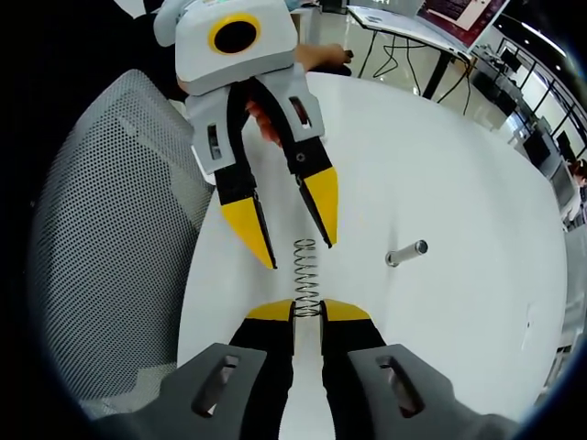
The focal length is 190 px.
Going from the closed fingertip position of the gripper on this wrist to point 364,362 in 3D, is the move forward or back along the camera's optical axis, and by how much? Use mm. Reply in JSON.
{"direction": "back", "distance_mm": 78}

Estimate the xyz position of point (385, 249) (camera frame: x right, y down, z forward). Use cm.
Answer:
(8.9, 3.4, 18.8)

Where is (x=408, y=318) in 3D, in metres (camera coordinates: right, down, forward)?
(0.111, 0.105, 0.158)

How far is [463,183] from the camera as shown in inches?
8.90

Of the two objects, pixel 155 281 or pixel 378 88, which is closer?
pixel 155 281

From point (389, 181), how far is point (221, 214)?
0.20 m

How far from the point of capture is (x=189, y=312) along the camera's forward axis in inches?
6.40

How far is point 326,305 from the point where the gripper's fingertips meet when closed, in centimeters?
2.7

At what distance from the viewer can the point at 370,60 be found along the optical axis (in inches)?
58.57

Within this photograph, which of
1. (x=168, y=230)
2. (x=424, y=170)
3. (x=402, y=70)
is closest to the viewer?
(x=168, y=230)

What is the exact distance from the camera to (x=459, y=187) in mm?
223

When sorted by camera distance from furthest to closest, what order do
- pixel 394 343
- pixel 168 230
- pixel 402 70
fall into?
pixel 402 70 → pixel 168 230 → pixel 394 343

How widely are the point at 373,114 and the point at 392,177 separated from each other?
0.13 meters

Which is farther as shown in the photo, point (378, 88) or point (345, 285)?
point (378, 88)

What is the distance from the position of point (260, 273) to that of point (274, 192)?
91mm

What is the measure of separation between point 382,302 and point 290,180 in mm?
167

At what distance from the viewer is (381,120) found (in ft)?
0.88

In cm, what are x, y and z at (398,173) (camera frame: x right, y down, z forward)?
(12.8, -5.7, 22.7)

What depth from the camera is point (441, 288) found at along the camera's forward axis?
0.17 m

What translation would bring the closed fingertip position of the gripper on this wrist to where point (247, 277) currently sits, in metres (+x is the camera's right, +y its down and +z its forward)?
(-0.056, -0.003, 0.053)

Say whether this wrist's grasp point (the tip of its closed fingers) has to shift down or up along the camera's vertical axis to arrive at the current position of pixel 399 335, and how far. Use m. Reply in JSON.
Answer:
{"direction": "down", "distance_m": 0.058}

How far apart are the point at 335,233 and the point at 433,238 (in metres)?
0.16

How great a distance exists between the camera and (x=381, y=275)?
17.8 cm

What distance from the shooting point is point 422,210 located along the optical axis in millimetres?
207

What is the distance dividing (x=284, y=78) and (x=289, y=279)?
0.17 metres

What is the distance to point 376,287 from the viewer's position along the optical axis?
0.17m

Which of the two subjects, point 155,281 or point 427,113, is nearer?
point 155,281
